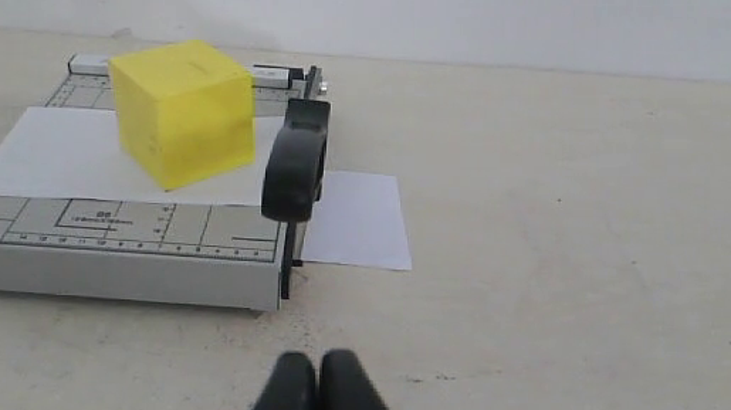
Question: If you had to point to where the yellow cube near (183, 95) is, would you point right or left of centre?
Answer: left

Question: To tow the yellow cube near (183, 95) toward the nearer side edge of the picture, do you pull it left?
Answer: yes

